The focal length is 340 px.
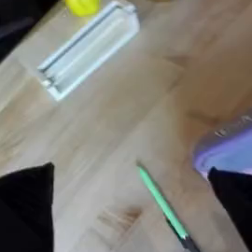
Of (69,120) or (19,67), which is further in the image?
(19,67)

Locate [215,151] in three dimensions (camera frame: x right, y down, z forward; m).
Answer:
(0.104, 0.032, 0.439)

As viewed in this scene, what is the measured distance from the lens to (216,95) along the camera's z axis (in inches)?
19.82

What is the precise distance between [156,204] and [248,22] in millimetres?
286

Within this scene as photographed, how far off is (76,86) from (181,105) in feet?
0.556

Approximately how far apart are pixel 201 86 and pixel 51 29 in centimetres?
24.8

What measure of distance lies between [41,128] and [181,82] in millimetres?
226

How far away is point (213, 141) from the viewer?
440 mm

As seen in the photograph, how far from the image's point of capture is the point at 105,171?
0.500 metres

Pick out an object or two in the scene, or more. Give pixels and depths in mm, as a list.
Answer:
- pen [167,210]: 462 mm

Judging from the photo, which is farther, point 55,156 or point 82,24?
point 82,24

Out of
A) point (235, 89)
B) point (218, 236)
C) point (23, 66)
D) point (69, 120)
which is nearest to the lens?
point (218, 236)

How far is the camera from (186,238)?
1.471 ft

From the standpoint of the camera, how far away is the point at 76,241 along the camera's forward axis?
0.475 metres

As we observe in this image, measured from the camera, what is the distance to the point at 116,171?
497 millimetres

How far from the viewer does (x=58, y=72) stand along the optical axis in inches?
22.52

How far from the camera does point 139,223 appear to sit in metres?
0.467

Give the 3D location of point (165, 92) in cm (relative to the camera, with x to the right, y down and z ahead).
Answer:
(5.5, -4.8, 52.1)
